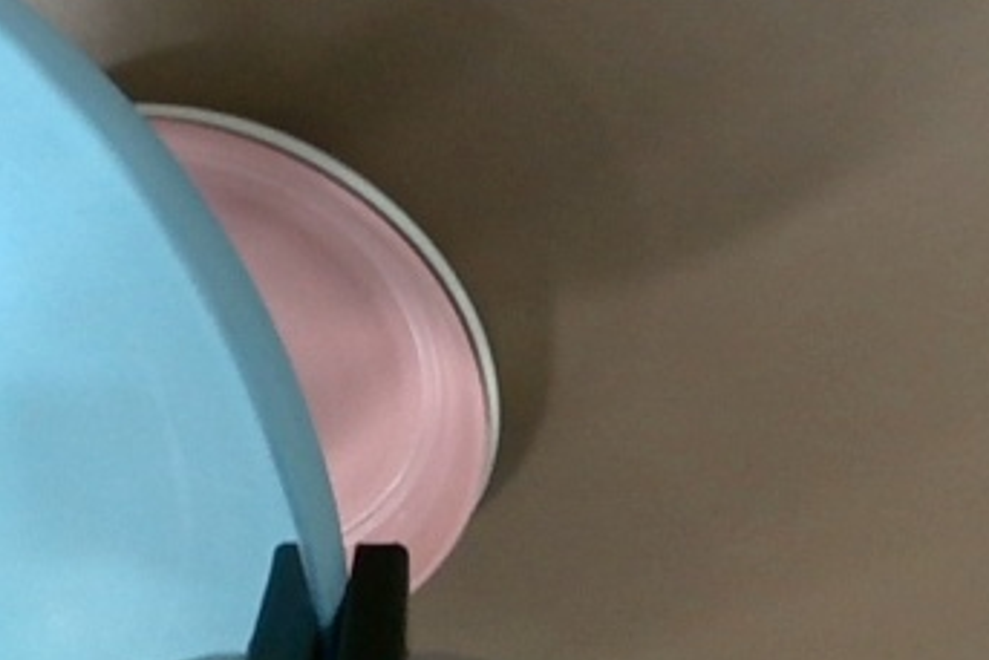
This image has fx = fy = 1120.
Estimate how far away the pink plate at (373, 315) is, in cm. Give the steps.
True size ~ 13.5 cm
Edge pixels: (271, 130), (461, 534)
Size in the image = sqrt((461 - 271)**2 + (534 - 130)**2) = 446 px
Depth = focal length * true size / size in the image = 1120 * 13.5 / 446 = 33.9 cm
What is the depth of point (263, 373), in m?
0.145
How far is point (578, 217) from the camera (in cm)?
31.9
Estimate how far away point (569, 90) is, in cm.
30.2
